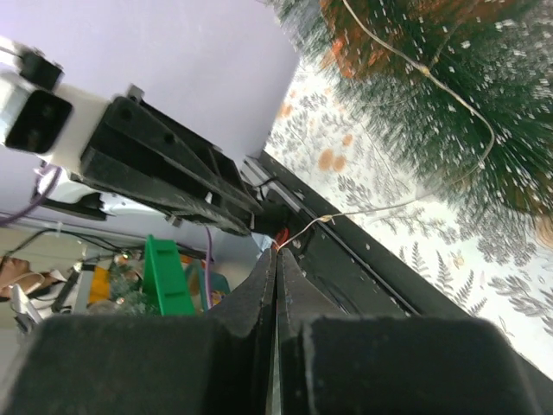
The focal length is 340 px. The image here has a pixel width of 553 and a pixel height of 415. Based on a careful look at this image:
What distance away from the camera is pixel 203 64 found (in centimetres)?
76.1

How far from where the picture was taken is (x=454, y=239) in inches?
13.69

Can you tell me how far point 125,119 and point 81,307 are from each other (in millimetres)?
741

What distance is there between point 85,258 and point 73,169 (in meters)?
0.679

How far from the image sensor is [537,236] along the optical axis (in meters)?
0.284

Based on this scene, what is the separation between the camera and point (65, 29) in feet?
2.113

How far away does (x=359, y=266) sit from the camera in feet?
1.503

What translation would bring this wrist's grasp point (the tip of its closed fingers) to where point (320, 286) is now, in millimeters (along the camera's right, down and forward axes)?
(13, 2, -54)

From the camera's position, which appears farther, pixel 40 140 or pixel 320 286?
pixel 40 140

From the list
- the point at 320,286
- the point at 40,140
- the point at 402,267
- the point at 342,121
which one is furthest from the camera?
the point at 342,121

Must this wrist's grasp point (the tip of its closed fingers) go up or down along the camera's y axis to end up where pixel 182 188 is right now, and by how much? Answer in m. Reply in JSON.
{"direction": "up", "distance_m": 0.037}

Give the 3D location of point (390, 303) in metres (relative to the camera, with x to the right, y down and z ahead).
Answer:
(0.131, 0.108, 0.398)

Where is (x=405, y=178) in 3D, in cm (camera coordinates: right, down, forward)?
(15.7, -4.1, 42.2)

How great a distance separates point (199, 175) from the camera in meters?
0.233

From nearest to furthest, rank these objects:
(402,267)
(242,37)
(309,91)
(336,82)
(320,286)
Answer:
1. (320,286)
2. (402,267)
3. (336,82)
4. (309,91)
5. (242,37)

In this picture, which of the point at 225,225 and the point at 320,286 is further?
the point at 225,225

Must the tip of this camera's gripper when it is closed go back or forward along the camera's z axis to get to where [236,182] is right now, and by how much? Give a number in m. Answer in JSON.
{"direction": "forward", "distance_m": 0.118}

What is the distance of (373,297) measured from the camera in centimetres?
42.4

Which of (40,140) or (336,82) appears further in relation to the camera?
(336,82)

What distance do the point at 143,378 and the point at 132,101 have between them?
237 millimetres

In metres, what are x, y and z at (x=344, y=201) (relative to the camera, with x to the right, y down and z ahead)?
(0.098, -0.014, 0.514)

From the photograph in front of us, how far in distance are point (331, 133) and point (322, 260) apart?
0.220 meters

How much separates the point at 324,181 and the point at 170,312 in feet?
1.195

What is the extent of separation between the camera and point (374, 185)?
46.6cm

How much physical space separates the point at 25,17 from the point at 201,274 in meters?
0.589

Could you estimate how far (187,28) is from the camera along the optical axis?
71.9 centimetres

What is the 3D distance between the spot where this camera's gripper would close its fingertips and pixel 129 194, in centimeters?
13.8
